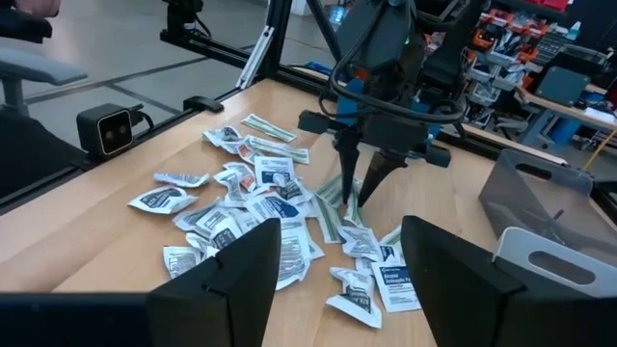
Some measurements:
[INFO] the packet @ [168, 199] distance along gripper axis: 19.3 centimeters
[INFO] required lateral move for the packet @ [168, 199]: left
